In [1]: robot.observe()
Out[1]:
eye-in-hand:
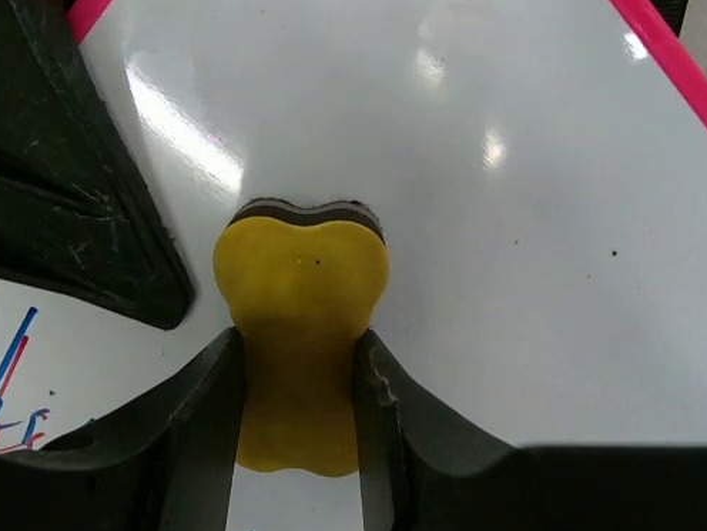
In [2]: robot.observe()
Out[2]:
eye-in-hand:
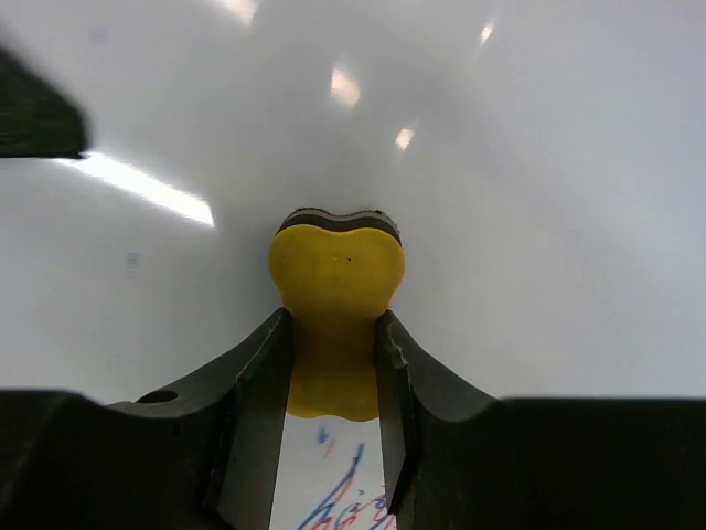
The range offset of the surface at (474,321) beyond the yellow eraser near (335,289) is 5cm.
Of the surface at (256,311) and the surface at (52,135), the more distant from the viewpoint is the surface at (256,311).
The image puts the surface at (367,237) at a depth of 12cm.
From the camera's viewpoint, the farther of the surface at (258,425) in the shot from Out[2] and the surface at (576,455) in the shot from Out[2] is the surface at (258,425) in the shot from Out[2].
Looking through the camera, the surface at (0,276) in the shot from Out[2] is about 14cm away.
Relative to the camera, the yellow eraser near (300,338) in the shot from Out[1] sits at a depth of 13cm.
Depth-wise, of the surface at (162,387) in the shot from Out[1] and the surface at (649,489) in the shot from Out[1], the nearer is the surface at (649,489) in the shot from Out[1].
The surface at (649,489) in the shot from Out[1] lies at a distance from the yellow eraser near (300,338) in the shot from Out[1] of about 10cm.
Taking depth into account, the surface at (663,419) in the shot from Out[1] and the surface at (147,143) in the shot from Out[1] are 17cm apart.
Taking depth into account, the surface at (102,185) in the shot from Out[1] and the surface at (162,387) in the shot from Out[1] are 5cm apart.
